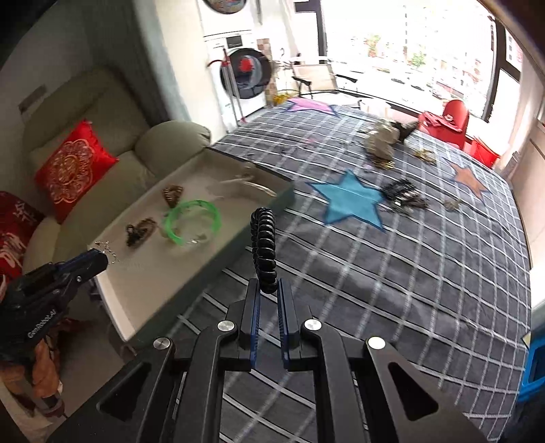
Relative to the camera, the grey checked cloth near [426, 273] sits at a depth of 20.5 centimeters.
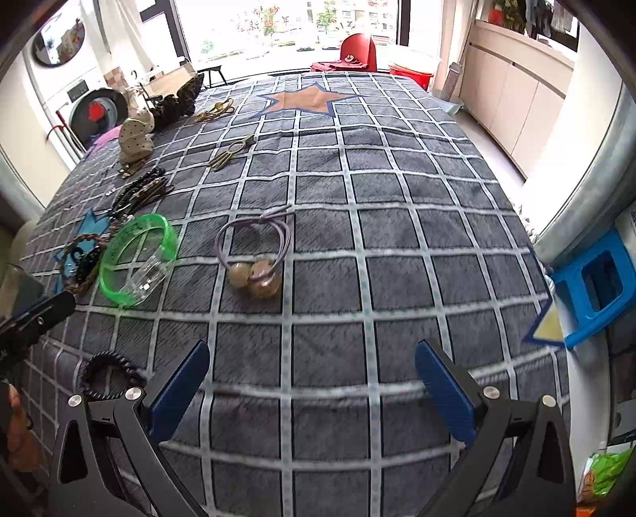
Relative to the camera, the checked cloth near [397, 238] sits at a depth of 15.0 centimeters.
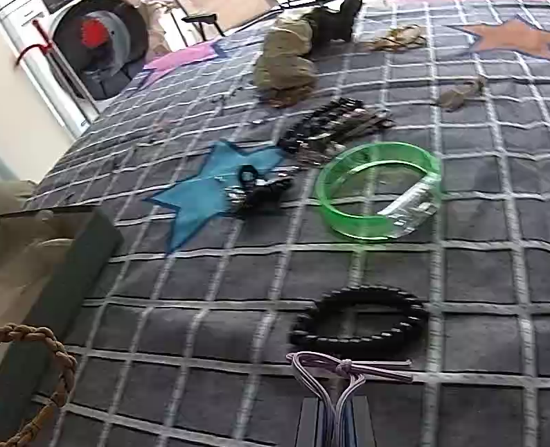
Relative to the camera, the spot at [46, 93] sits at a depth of 129.2 centimeters.
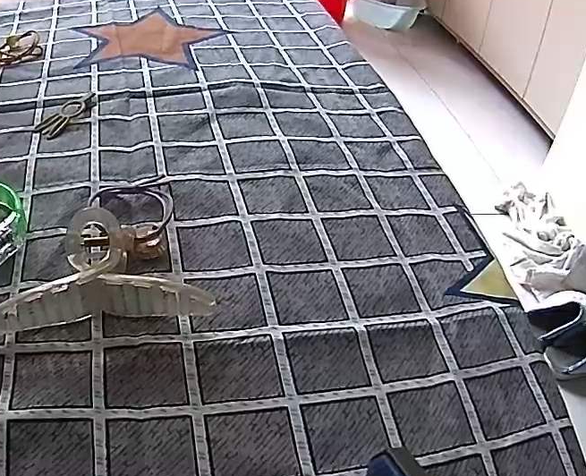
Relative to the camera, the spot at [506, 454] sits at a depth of 23.2 centimeters.
